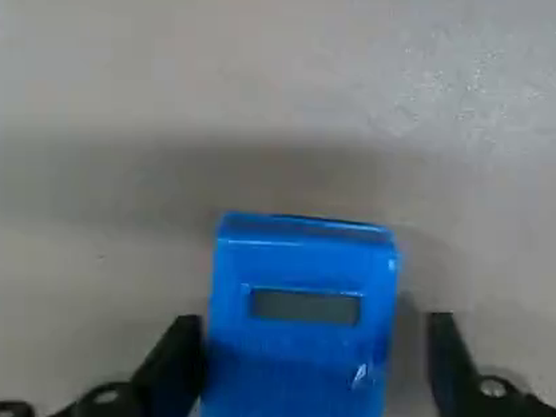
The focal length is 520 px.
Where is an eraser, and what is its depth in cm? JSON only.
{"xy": [300, 318], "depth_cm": 13.8}
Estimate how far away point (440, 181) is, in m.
0.17
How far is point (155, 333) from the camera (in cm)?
17.6
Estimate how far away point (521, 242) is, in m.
0.17
